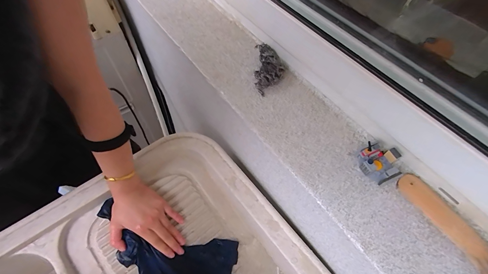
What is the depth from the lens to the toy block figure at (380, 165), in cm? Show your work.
Edge pixels: (357, 156), (401, 156)
Physical size across the view ≈ 6.4 cm
Apparent size = 401 - 357 = 44 px
Focal length ≈ 240 px
Depth = focal length * physical size / apparent size = 240 * 6.4 / 44 = 34.9 cm
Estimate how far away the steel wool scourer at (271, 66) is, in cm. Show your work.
Edge pixels: (265, 43), (263, 96)
Physical size across the view ≈ 9.9 cm
Apparent size = sqrt((265 - 263)^2 + (96 - 43)^2) = 53 px
Depth = focal length * physical size / apparent size = 240 * 9.9 / 53 = 44.8 cm
